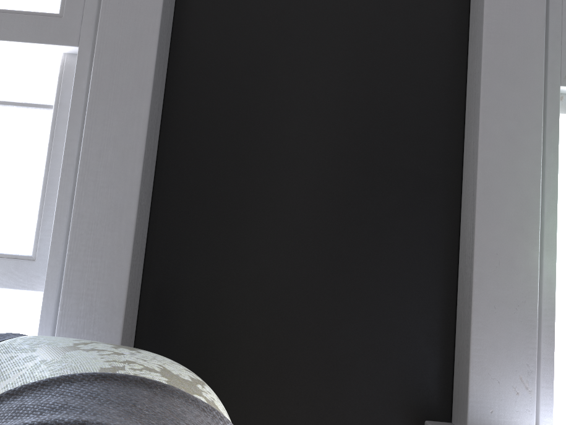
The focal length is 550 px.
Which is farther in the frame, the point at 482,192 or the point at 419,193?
the point at 419,193

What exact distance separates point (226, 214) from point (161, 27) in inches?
22.9

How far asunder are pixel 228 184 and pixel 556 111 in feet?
3.21

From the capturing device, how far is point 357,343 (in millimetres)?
1597

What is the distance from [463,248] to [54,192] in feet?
3.95

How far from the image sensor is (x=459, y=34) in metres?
1.73

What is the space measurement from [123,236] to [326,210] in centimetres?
59

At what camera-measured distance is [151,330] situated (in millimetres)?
1609

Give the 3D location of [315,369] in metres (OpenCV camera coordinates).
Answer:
(0.09, 0.46, 1.59)

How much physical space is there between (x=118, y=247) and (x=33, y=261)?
284 mm

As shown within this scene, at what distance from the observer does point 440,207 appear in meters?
1.65

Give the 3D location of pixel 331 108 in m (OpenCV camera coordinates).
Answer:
(0.15, -0.32, 1.70)

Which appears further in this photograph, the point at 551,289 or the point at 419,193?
the point at 419,193

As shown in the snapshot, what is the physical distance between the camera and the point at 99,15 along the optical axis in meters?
1.65

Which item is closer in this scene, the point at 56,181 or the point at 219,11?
the point at 56,181

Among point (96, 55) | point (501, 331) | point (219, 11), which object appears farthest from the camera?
point (219, 11)

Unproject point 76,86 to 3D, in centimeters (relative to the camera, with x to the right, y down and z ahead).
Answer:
(-60, -37, 160)

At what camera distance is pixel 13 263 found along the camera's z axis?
5.20 ft

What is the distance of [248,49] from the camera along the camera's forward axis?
5.67ft

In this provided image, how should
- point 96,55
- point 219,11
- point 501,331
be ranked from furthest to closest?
point 219,11, point 96,55, point 501,331

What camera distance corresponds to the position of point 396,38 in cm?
173

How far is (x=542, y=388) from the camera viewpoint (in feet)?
4.82

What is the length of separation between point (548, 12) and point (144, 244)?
1379mm
